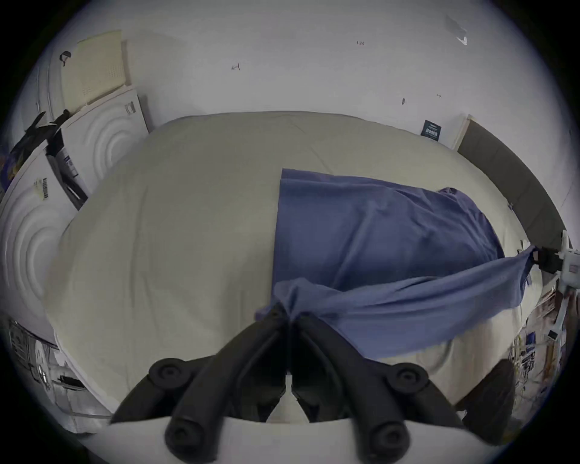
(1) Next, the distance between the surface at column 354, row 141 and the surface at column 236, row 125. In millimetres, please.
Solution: 459 mm.
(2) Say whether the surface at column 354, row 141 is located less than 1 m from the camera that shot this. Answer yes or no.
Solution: Yes.
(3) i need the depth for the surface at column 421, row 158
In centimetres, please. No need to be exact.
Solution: 53 cm.
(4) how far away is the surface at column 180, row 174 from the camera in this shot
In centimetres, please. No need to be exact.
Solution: 35 cm.
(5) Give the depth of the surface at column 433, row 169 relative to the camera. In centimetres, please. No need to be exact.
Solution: 48 cm.
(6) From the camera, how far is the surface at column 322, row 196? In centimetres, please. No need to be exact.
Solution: 29 cm.
